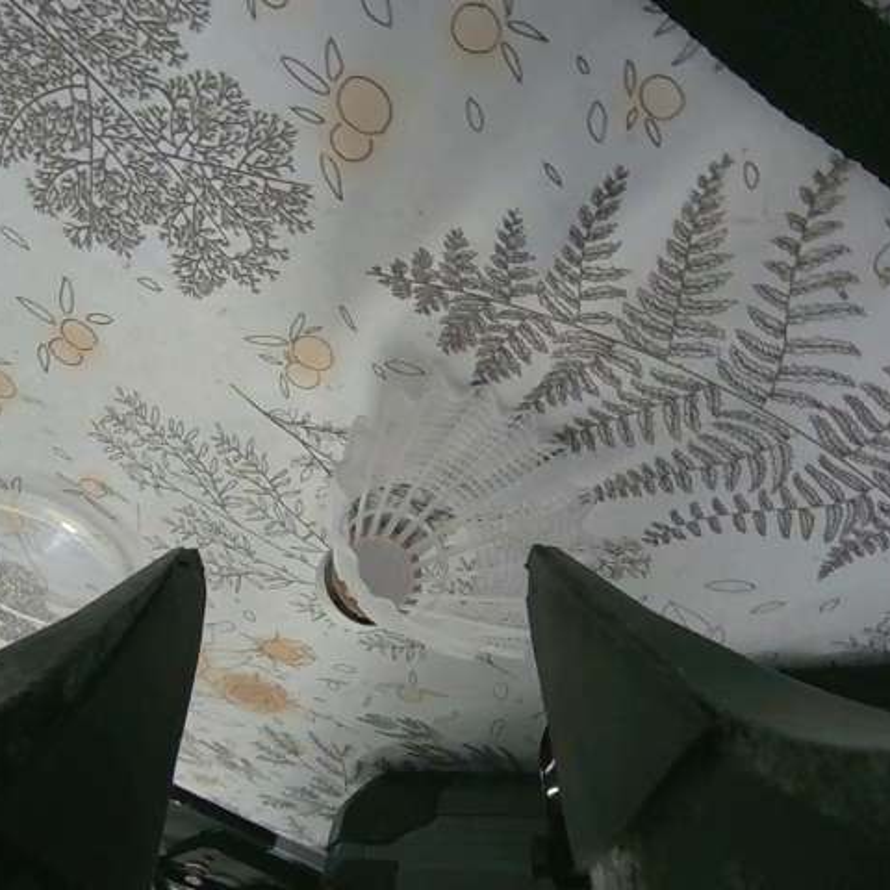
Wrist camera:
Comparing closeness to the camera, which of these claims is a mistake: the thin black strap located at (x=814, y=50) is nearer or the shuttlecock located at (x=444, y=508) is nearer?
=> The shuttlecock is nearer
If this photo were rotated 90 degrees counterclockwise, would the thin black strap located at (x=814, y=50) be below or above the shuttlecock located at (x=444, y=508)?
=> Above
Which way would a fan aimed from the thin black strap located at (x=814, y=50) at the shuttlecock located at (x=444, y=508) push the air, right or left as seen by the camera?
=> Left
